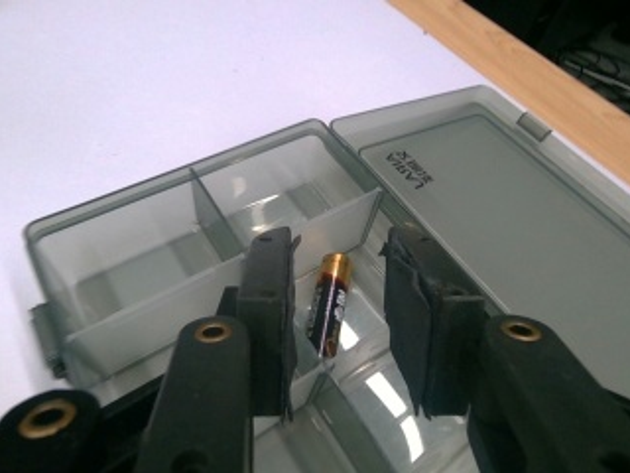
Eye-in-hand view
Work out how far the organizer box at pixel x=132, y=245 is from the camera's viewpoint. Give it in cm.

About 18.7 centimeters from the camera.

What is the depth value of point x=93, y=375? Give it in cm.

Approximately 15.0 centimeters.

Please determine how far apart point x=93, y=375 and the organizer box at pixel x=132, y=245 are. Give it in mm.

Just about 59 millimeters.

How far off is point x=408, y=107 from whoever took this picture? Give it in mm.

I'd say 241 millimeters.

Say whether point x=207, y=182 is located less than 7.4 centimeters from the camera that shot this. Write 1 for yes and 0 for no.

0

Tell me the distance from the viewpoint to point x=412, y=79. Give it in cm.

Looks like 29.5 centimeters.

